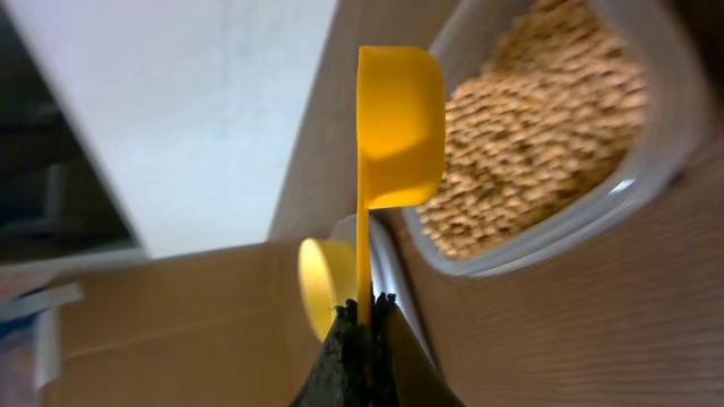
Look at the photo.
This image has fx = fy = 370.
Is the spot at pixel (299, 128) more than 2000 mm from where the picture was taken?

No.

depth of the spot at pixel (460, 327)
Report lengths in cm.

32.3 cm.

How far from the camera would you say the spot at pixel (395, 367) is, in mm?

64 mm.

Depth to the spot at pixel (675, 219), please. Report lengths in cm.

16.7 cm.

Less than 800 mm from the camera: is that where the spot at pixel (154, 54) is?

Yes.

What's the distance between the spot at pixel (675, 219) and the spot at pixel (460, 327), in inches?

7.7 in.

